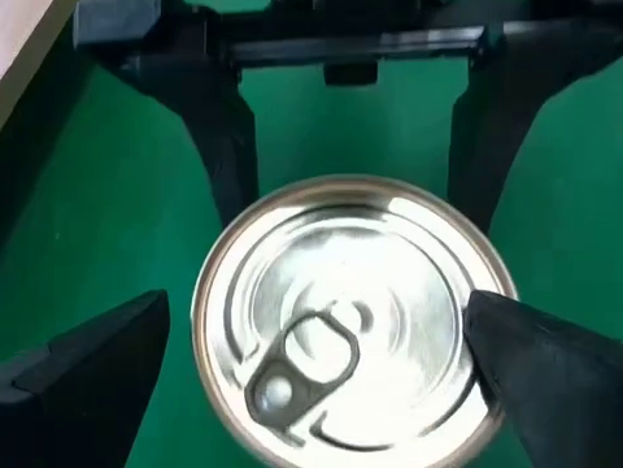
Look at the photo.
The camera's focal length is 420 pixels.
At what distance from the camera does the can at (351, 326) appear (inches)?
4.4 inches
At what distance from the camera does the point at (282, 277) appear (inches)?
4.6 inches
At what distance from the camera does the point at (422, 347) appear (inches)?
4.3 inches
